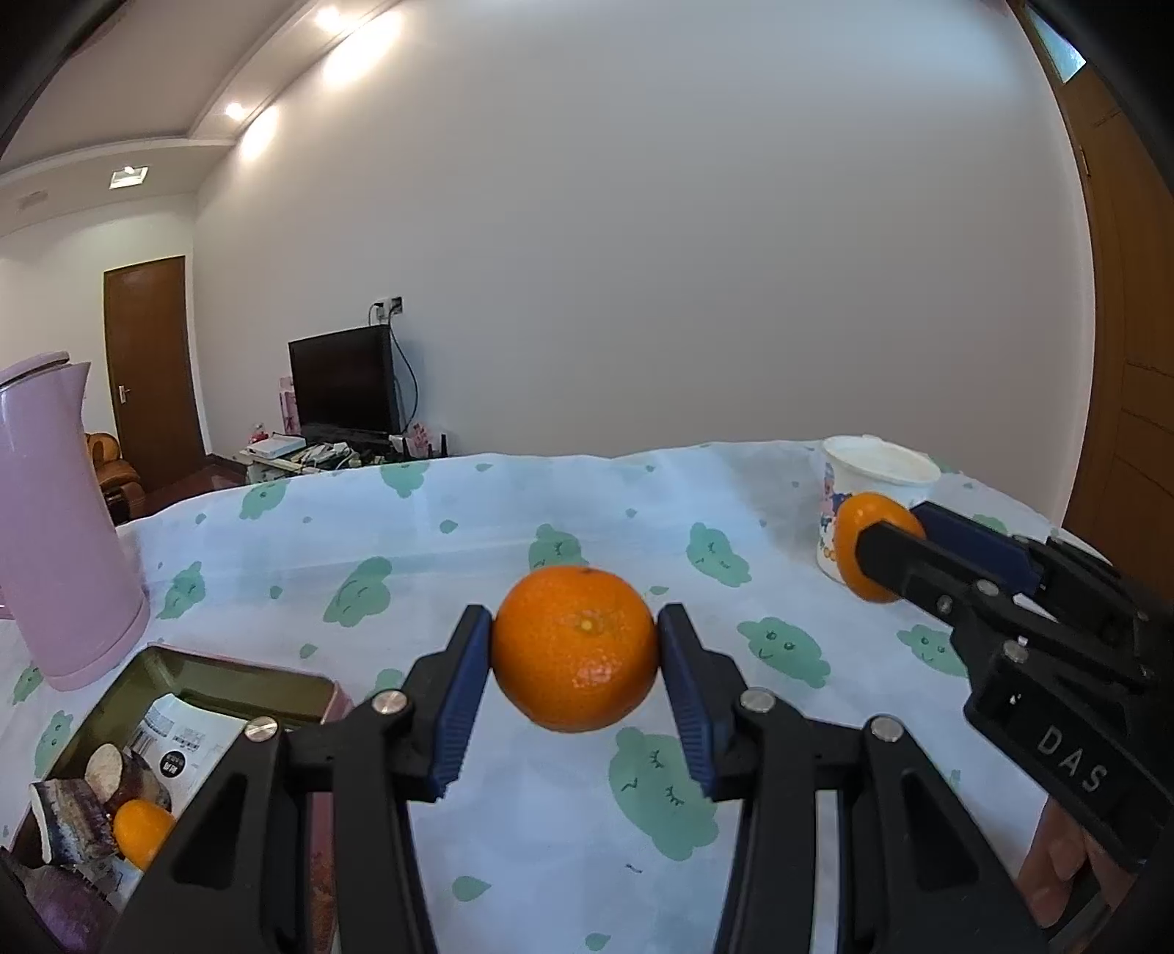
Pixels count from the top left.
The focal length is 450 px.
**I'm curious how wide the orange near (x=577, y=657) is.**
4.2 cm.

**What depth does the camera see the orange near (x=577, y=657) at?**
9.9 cm.

